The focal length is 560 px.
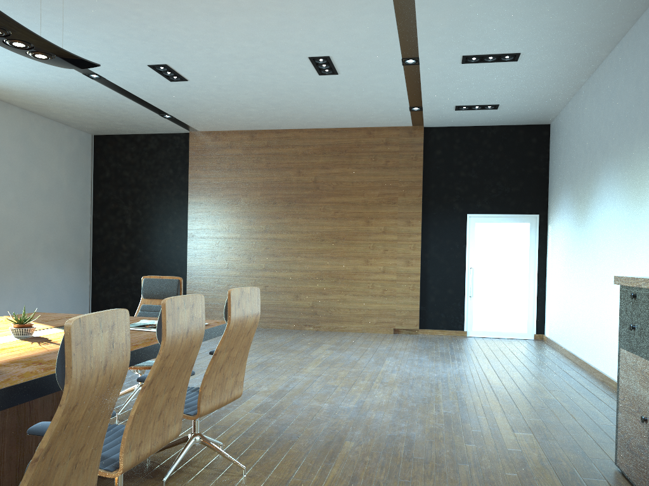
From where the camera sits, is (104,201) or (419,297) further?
(104,201)

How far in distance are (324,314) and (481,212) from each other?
3320 millimetres

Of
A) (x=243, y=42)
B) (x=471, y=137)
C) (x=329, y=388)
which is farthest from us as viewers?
(x=471, y=137)

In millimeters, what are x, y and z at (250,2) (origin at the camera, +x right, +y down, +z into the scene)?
(-703, -2516, 5301)

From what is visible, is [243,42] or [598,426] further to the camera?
[243,42]

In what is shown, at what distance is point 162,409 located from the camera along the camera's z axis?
256 cm

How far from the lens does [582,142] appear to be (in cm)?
749

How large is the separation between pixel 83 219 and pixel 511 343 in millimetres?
8308

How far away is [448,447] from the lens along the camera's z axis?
3.94 m

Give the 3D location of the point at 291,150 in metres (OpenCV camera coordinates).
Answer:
(-0.62, -2.20, 10.38)

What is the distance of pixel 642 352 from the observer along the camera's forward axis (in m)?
3.17

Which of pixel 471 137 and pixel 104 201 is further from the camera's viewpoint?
pixel 104 201

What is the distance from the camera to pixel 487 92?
26.0 ft

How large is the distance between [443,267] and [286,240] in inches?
114

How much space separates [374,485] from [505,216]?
7.43 m

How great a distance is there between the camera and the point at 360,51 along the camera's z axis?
6471 mm

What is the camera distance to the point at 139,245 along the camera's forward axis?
11094mm

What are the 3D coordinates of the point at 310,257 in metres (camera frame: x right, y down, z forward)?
(-0.26, -0.20, 10.33)

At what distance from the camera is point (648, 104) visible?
17.0 feet

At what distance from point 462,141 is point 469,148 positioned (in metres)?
0.17

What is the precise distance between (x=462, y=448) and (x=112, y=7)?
5098 mm

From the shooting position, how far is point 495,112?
29.3ft

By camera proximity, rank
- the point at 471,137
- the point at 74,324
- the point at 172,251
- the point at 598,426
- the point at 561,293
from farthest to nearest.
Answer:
1. the point at 172,251
2. the point at 471,137
3. the point at 561,293
4. the point at 598,426
5. the point at 74,324
